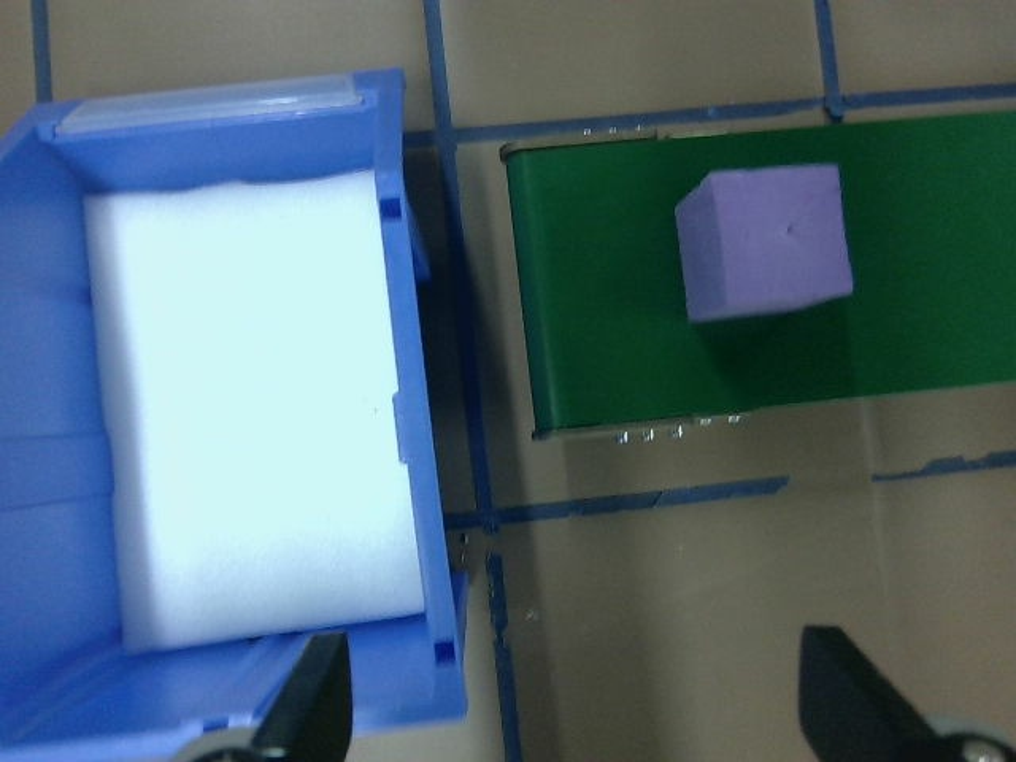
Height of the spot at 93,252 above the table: 1.3 inches
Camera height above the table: 17.5 inches
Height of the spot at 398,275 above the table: 5.5 inches
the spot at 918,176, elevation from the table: 2.7 inches
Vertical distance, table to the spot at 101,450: 1.7 inches
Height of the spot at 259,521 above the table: 1.4 inches
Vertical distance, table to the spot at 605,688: 0.0 inches
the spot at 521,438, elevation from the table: 0.0 inches
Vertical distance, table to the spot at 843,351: 2.8 inches
